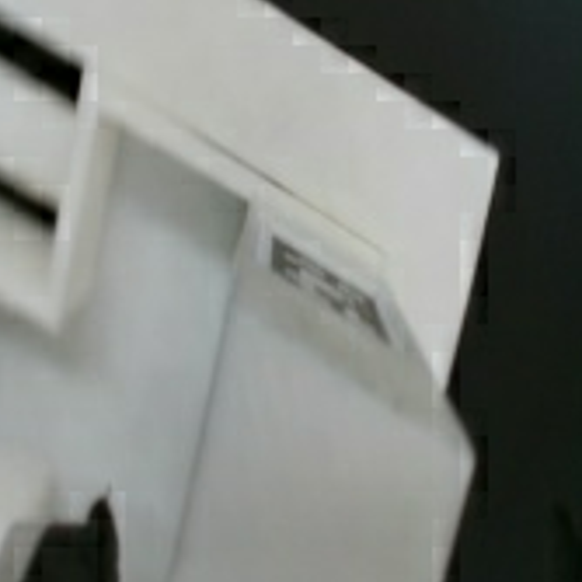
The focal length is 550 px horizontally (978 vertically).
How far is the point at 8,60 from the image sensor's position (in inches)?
5.74

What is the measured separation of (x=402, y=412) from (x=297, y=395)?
0.01 meters

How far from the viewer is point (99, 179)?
13.8 centimetres

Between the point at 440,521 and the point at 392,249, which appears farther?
the point at 392,249

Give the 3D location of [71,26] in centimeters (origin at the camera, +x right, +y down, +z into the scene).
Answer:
(-4.8, -3.3, 12.1)

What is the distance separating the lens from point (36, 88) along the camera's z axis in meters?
0.13

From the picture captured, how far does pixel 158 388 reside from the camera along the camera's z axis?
0.16 m

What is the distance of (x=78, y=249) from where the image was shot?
133 mm

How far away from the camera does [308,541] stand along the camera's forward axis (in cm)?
6.9

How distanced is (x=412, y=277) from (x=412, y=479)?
2.60 inches

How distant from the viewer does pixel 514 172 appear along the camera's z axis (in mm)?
156

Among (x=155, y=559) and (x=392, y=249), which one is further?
(x=155, y=559)

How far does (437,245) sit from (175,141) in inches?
2.45

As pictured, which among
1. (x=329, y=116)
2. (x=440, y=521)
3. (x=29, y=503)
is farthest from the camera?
(x=29, y=503)

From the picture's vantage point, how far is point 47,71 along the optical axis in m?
0.15

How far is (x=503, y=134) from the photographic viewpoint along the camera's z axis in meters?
0.15

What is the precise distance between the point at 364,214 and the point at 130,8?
2.29 inches

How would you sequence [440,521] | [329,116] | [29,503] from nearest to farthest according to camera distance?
[440,521]
[329,116]
[29,503]

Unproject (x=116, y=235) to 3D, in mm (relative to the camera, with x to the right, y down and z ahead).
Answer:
(-48, -9, 153)

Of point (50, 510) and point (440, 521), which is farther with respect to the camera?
point (50, 510)

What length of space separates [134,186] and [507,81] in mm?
105

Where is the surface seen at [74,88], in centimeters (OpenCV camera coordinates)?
(-5.8, -3.0, 14.7)

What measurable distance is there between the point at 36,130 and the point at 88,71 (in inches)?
0.81
